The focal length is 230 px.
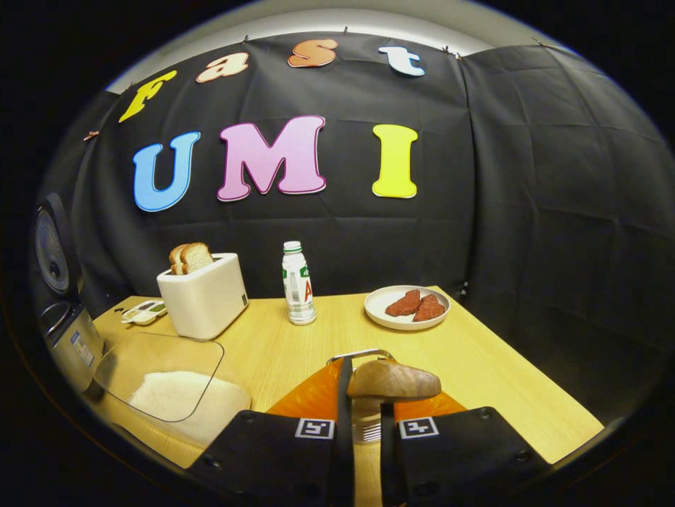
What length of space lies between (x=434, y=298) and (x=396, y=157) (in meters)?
0.563

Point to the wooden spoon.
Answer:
(394, 380)

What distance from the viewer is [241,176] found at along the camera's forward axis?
668 millimetres

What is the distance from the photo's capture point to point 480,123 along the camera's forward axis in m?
0.668

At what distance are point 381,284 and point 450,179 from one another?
543mm

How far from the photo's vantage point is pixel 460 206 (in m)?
0.791

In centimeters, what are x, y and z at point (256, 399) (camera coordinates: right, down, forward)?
(-12.9, 24.0, 25.3)

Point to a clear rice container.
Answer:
(172, 380)

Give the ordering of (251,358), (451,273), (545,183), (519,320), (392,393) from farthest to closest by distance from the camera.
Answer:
(451,273) → (519,320) → (545,183) → (251,358) → (392,393)

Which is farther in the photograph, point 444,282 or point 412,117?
point 444,282

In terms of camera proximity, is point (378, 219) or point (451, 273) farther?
point (451, 273)

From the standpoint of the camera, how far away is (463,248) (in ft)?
2.728

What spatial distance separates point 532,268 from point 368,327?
0.638 m

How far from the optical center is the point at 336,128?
2.208 feet

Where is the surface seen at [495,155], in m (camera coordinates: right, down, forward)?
(0.605, -0.450, 0.653)

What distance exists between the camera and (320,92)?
63.2 cm

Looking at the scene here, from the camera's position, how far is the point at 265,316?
0.550 metres

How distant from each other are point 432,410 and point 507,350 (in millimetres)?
360

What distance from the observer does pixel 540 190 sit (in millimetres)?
514
